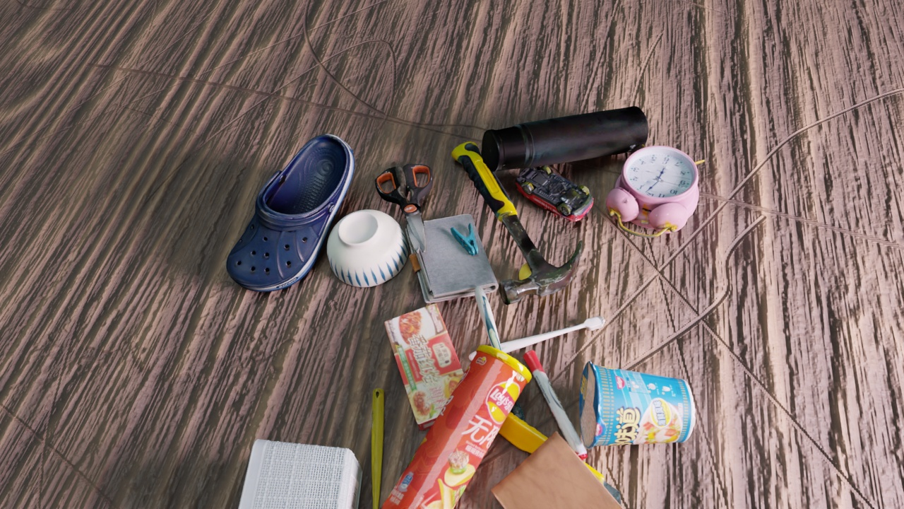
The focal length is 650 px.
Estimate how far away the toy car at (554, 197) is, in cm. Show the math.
Opposite edges: (519, 173), (589, 211)
Physical size across the view ≈ 11.6 cm
Size in pixels = √((589 - 519)² + (211 - 173)²) = 80 px
Depth = focal length × physical size / size in pixels = 650 × 11.6 / 80 = 94.2 cm
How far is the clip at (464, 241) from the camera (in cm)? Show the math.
Opposite edges: (469, 223), (476, 254)
Physical size across the view ≈ 4.4 cm
Size in pixels = √((476 - 469)² + (254 - 223)²) = 32 px
Depth = focal length × physical size / size in pixels = 650 × 4.4 / 32 = 89.4 cm
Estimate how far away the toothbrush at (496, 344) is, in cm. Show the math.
Opposite edges: (478, 286), (518, 416)
Physical size across the view ≈ 17.1 cm
Size in pixels = √((518 - 478)² + (416 - 286)²) = 136 px
Depth = focal length × physical size / size in pixels = 650 × 17.1 / 136 = 81.7 cm
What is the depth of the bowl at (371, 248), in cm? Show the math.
Opposite edges: (326, 250), (407, 250)
Physical size across the view ≈ 11.5 cm
Size in pixels = 407 - 326 = 81 px
Depth = focal length × physical size / size in pixels = 650 × 11.5 / 81 = 92.3 cm
